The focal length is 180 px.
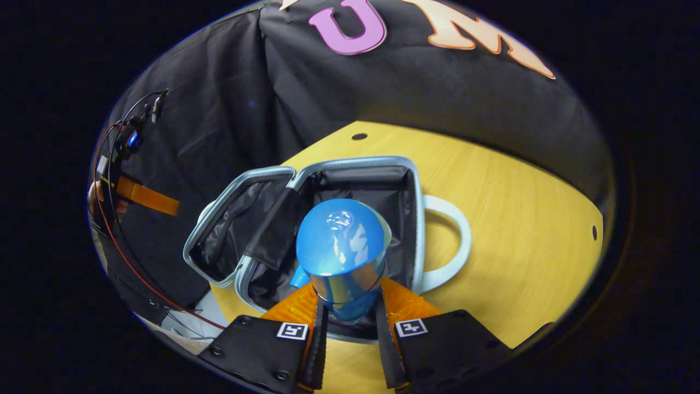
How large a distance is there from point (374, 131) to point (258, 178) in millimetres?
402

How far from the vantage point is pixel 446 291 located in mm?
178

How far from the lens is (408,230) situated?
0.724 ft

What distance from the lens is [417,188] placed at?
231 mm

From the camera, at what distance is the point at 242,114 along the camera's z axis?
573mm

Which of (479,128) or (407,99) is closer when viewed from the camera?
(479,128)

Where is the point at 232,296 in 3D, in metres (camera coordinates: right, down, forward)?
(-0.217, 0.197, 0.226)

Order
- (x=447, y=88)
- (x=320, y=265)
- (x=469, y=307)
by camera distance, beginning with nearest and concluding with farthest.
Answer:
(x=320, y=265)
(x=469, y=307)
(x=447, y=88)

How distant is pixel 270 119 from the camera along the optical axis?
26.93 inches

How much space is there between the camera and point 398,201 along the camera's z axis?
28.7 centimetres

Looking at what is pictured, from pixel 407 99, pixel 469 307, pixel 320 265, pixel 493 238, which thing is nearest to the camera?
pixel 320 265

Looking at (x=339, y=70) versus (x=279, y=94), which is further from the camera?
(x=279, y=94)

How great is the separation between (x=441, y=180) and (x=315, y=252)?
33.4 centimetres

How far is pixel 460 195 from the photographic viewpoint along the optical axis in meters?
0.282

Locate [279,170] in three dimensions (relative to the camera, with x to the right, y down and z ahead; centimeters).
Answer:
(-14.8, -7.9, 34.8)

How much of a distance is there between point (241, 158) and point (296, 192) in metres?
0.585

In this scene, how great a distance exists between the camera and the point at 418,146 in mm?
426

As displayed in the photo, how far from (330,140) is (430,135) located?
0.333 metres

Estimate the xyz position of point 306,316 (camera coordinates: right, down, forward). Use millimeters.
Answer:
(-24, 73, 77)

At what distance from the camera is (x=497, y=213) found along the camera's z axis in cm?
23.0

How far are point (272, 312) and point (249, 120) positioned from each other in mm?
835

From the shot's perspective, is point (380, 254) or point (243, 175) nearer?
point (380, 254)

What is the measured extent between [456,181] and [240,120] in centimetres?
83.8
